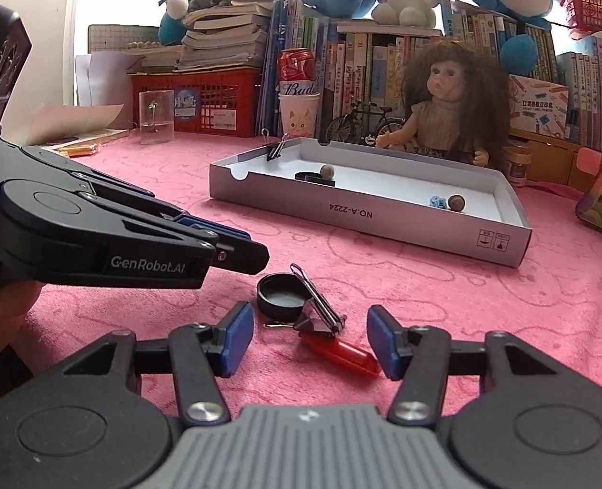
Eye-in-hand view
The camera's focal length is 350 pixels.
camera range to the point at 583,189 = 46.9 cm
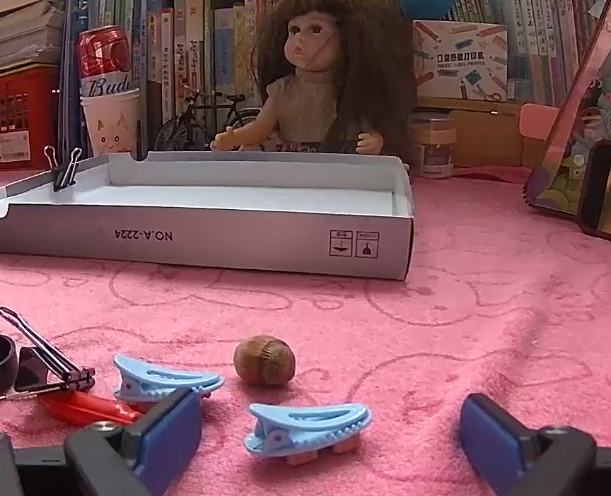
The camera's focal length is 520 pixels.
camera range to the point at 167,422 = 11.2 cm
